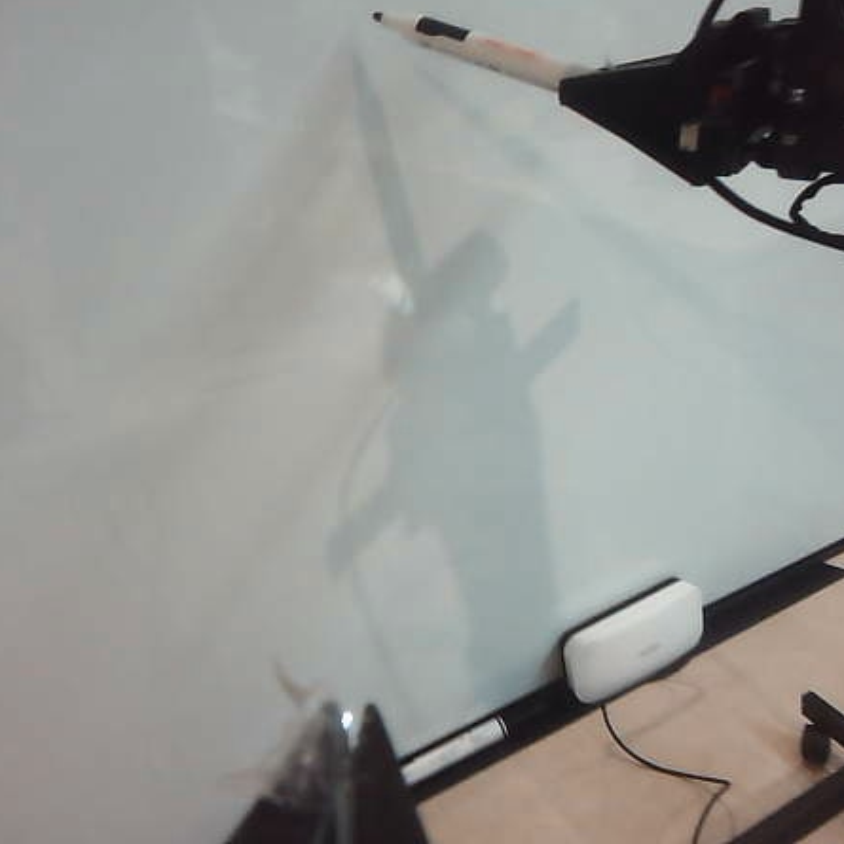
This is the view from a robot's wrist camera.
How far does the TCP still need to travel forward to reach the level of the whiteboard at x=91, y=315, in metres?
0.353 m

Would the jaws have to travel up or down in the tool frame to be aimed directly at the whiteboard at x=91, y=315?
Down

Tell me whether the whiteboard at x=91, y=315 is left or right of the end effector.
Left

